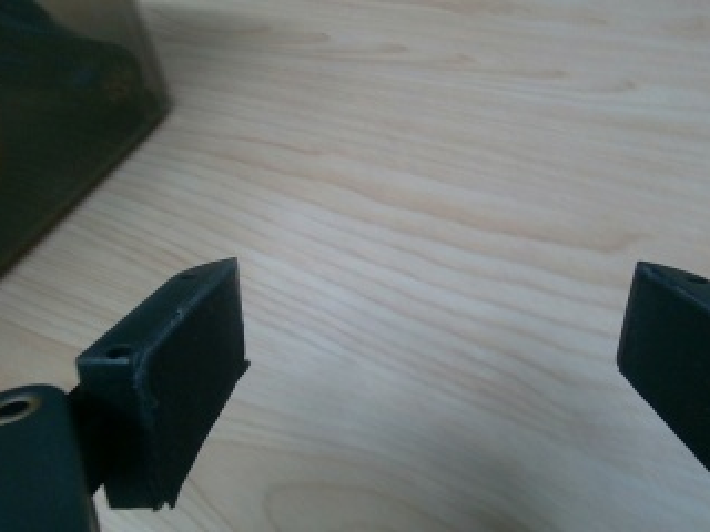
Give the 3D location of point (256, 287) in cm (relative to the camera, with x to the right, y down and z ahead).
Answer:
(-3.5, 0.8, 17.5)

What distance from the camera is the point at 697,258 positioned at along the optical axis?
0.519 feet

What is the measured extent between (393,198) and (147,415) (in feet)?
0.468

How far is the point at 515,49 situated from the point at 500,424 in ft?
0.666

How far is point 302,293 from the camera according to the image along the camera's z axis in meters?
0.171

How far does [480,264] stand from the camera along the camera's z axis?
6.62 inches

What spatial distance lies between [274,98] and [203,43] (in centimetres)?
8.4

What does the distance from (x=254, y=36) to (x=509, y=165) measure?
18.4 cm

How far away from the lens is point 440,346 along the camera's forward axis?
151 mm

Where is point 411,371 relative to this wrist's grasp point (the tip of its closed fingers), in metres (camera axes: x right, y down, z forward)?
(0.002, 0.026, 0.036)

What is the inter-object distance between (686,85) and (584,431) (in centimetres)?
18.1

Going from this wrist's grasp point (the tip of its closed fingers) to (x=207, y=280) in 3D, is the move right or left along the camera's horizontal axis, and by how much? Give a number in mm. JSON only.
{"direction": "left", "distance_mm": 41}

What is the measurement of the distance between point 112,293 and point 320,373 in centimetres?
8.8

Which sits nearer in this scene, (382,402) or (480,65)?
(382,402)

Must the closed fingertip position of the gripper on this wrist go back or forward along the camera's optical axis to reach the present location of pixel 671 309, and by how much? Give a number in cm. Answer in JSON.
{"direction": "back", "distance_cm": 3.3}

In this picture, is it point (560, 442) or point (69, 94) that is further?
point (69, 94)

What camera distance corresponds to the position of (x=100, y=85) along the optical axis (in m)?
0.213

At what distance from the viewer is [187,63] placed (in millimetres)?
281

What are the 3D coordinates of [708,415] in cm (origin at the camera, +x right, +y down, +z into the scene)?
(5.5, 2.3, 7.1)

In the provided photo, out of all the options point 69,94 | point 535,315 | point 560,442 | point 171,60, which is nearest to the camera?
point 560,442

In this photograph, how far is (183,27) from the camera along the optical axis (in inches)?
12.22

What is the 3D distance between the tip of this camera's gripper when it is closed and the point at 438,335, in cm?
4.6

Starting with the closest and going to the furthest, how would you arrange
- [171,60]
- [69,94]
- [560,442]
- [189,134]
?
[560,442] < [69,94] < [189,134] < [171,60]

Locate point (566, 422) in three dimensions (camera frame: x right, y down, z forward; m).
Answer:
(0.059, 0.044, 0.132)

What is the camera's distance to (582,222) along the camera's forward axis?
0.174m

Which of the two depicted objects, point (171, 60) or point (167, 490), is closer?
point (167, 490)

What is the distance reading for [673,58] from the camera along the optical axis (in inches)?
9.03
